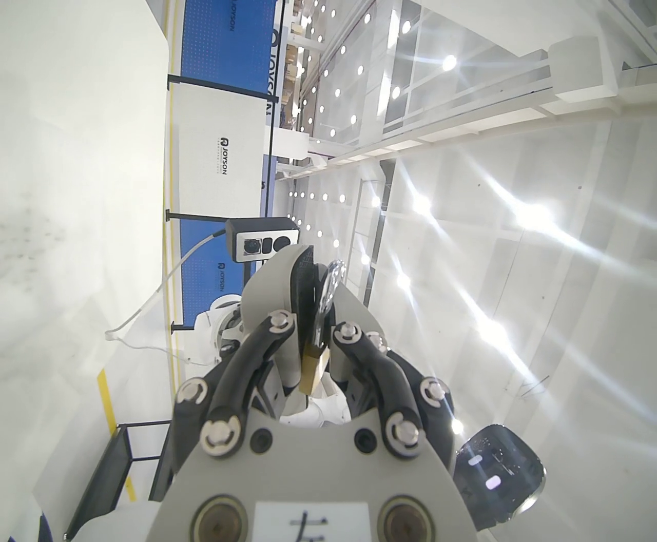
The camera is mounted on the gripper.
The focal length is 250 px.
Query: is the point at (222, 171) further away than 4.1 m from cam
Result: Nope.
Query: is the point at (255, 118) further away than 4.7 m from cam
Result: Nope.
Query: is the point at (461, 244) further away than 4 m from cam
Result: Yep.
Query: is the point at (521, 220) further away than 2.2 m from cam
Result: Yep.
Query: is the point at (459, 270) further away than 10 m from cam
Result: Nope.
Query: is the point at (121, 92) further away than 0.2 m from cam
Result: Yep.
